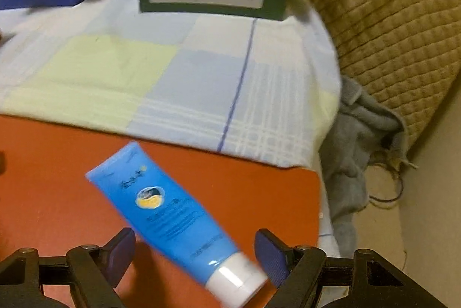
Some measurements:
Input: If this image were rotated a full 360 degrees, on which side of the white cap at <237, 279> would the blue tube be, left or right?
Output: left
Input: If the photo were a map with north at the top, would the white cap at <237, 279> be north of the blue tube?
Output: no
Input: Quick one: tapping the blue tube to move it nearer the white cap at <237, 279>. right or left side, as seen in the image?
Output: left
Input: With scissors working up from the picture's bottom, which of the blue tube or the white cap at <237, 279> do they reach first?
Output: the white cap
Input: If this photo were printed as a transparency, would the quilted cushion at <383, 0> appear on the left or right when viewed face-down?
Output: left
